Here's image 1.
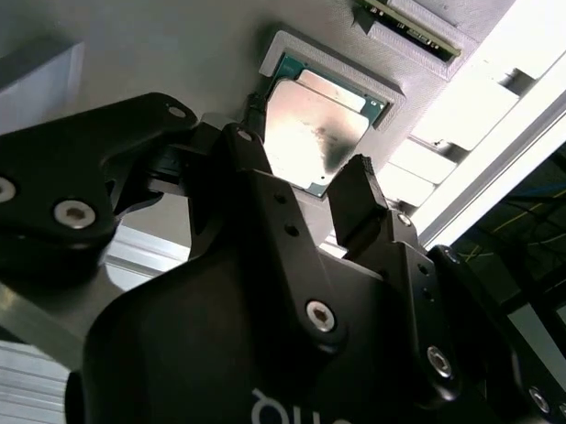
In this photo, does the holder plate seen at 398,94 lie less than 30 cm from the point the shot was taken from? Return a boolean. true
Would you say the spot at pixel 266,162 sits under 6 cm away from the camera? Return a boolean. false
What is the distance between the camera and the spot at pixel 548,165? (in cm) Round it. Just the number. 110
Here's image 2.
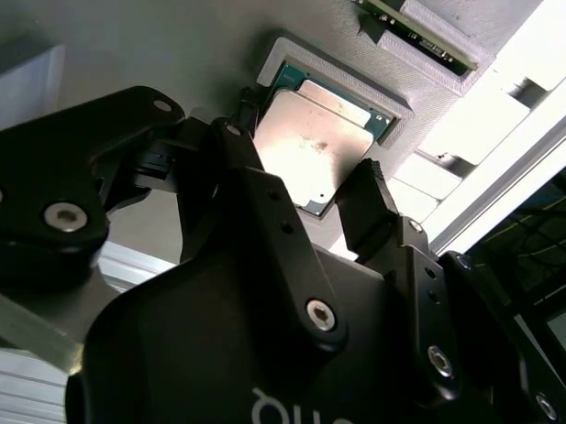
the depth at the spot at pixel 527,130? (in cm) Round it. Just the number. 16
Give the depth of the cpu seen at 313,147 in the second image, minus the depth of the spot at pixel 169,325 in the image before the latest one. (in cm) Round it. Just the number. 8
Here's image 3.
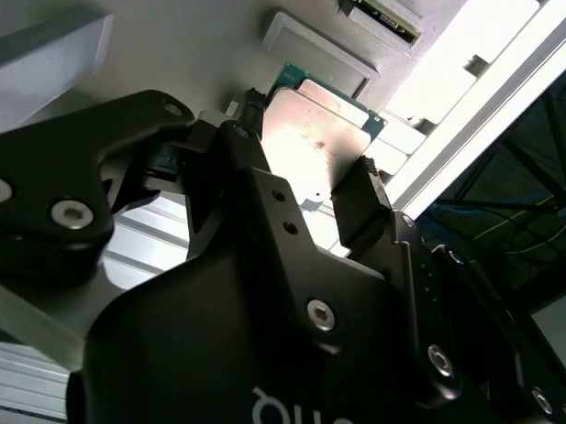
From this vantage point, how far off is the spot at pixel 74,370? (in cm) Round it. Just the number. 6
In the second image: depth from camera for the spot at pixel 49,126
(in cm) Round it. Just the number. 8
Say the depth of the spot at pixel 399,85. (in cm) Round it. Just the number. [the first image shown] 15
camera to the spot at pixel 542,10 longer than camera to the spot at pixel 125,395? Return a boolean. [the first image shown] true
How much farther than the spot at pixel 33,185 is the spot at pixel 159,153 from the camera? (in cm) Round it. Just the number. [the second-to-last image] 4
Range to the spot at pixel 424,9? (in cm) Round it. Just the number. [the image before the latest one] 10
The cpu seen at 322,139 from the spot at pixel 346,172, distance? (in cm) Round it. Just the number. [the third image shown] 2
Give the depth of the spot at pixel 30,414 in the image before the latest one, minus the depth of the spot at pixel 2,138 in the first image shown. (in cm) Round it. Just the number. 27
